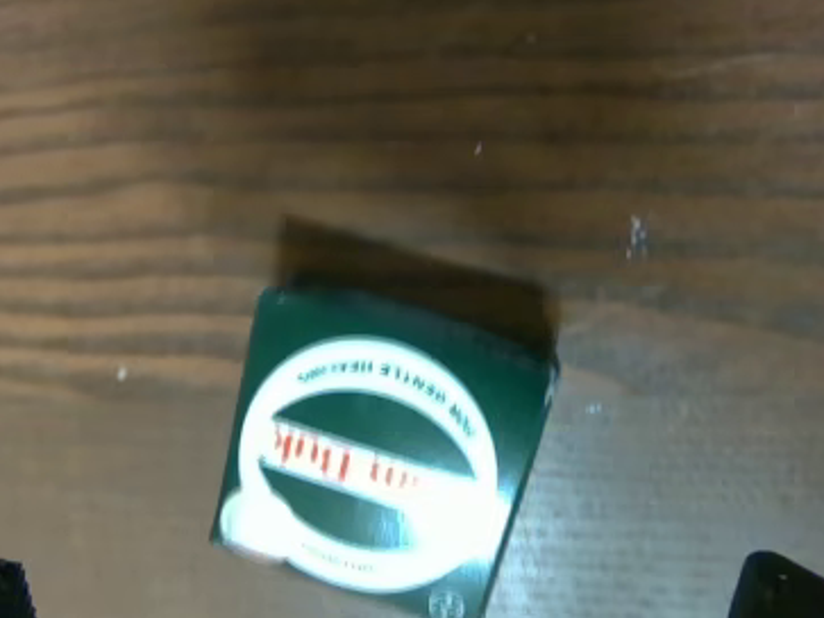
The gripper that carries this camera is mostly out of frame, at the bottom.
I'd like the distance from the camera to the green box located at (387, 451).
155 millimetres
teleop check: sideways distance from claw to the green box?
5 millimetres right
